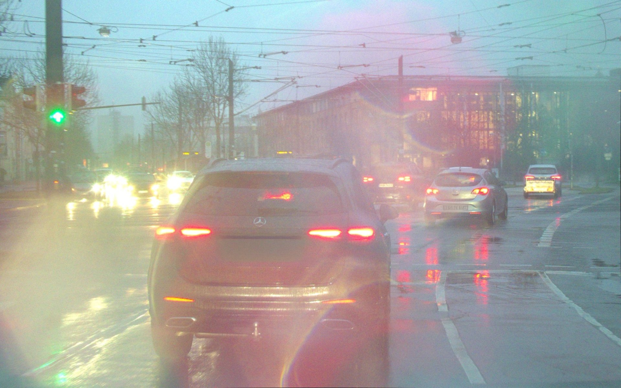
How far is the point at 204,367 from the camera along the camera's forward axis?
300 inches

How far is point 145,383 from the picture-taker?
766cm

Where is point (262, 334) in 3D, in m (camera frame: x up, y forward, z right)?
(-0.99, 7.63, -0.32)

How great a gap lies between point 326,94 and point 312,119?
0.23m

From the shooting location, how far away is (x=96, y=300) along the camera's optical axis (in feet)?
24.9

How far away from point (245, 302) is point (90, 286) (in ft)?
3.66

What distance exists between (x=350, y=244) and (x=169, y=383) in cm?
157

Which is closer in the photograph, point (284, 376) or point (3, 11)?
point (284, 376)

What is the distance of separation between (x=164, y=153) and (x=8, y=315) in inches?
171

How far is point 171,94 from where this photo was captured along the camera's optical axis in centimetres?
760

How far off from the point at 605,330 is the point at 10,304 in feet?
21.0

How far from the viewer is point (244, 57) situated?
7657mm

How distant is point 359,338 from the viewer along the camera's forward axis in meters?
7.57

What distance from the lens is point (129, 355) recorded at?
7613 millimetres

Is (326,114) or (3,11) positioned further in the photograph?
(3,11)

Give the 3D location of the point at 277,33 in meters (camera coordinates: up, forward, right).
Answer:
(1.06, 7.57, -0.21)

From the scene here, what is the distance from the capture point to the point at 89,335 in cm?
770

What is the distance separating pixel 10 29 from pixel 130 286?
45.7m

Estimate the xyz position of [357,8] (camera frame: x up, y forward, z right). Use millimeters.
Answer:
(1219, 7498, 332)

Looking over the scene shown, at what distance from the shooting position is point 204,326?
7682 millimetres
